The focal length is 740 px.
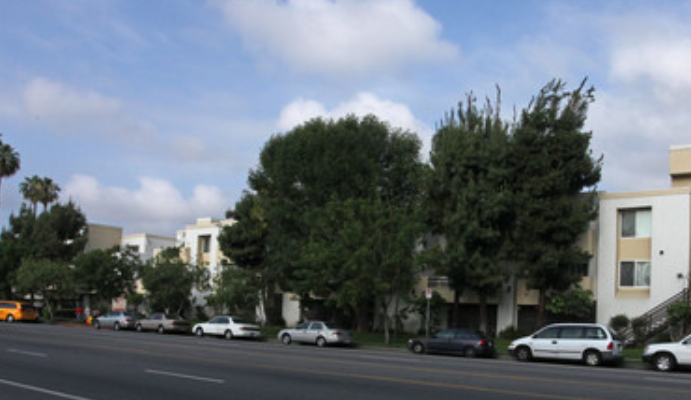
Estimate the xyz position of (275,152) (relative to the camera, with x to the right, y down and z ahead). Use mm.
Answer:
(-4389, -2975, 46977)

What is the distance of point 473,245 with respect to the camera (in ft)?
123

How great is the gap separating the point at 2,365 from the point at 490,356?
19464 mm

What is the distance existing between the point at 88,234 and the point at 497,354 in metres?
55.0

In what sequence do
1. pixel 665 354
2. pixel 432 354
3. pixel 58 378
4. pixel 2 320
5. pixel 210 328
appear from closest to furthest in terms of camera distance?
pixel 58 378
pixel 665 354
pixel 432 354
pixel 210 328
pixel 2 320

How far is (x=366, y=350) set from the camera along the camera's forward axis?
3285 cm

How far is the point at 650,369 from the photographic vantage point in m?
25.7

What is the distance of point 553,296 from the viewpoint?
3684 cm

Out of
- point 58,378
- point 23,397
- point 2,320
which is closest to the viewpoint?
point 23,397

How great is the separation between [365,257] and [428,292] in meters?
4.14

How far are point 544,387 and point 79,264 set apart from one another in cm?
4696

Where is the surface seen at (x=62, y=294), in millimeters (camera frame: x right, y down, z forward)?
(-22456, 7559, 59238)

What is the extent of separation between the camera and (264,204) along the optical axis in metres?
47.8

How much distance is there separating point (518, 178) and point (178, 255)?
27.1 metres

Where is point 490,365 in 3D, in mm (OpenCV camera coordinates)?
(4580, 5224, 22807)

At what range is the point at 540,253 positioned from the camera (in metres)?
35.9

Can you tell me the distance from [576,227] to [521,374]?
18601 mm

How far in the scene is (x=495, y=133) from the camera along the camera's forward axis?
3882cm

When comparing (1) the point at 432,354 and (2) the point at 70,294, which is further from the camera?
(2) the point at 70,294

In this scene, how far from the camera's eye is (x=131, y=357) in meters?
20.8

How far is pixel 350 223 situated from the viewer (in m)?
38.2

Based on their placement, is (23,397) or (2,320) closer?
(23,397)

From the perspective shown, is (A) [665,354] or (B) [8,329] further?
(B) [8,329]
